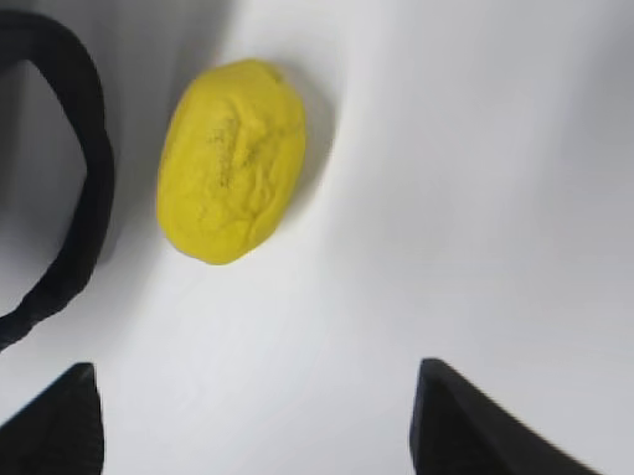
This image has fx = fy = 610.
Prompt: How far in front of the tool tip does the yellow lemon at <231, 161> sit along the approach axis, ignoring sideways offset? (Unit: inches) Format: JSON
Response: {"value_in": 3.3}

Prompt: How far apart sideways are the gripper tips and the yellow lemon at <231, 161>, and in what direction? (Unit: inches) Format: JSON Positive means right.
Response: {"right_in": -0.2}

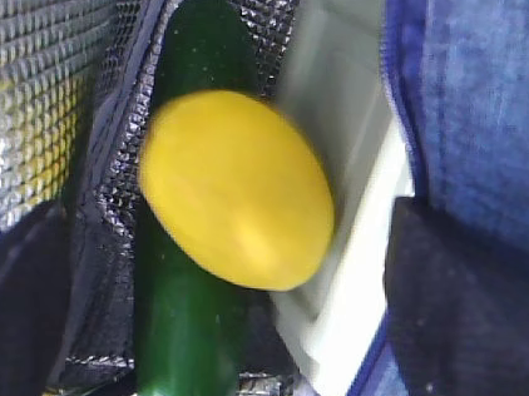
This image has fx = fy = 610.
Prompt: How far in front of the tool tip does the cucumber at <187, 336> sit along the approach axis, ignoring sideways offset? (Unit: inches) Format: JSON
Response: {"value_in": 1.6}

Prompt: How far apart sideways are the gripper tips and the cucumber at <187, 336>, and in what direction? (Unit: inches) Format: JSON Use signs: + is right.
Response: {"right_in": -0.4}

